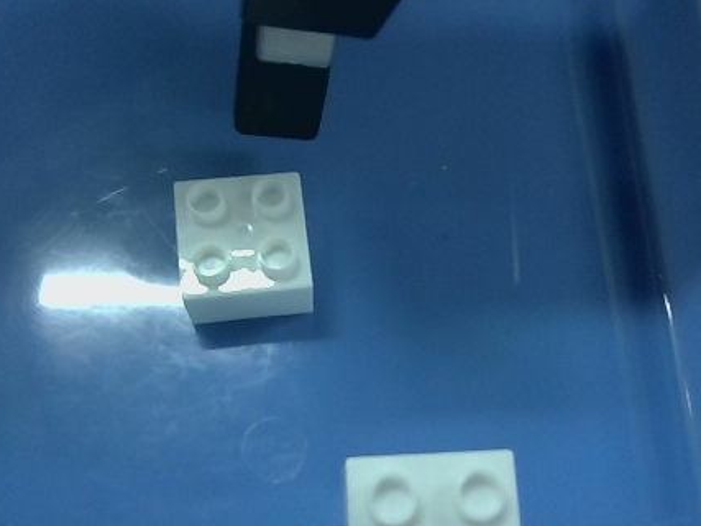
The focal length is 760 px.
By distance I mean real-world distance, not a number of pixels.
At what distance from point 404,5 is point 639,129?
0.082m

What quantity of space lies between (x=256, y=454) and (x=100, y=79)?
0.392ft

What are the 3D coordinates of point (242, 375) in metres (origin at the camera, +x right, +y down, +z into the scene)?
(-0.028, 0.029, 0.196)

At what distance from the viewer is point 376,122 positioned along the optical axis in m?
0.228

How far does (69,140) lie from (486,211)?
0.120 meters

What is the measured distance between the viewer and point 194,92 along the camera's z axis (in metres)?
0.229

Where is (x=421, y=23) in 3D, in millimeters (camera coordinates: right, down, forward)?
(22, -75, 243)

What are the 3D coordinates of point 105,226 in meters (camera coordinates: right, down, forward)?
(-0.066, -0.010, 0.211)

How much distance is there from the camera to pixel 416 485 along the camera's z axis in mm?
137

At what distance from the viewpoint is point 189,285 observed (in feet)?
0.602

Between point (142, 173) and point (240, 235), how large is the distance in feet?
0.152

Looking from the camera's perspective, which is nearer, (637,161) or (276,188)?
(276,188)

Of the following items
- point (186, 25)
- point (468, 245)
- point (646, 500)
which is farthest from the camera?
point (186, 25)

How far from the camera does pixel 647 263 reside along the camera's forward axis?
0.214 meters

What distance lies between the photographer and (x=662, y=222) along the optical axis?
8.54 inches

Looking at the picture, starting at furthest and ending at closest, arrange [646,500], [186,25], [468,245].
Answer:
1. [186,25]
2. [468,245]
3. [646,500]

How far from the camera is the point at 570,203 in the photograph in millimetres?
221

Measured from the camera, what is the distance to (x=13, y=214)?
0.692 feet

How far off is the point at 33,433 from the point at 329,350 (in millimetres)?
75

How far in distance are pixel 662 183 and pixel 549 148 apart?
0.034 m

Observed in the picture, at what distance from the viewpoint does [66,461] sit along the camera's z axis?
0.186 m

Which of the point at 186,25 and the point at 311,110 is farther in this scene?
the point at 186,25

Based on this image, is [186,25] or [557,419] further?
[186,25]
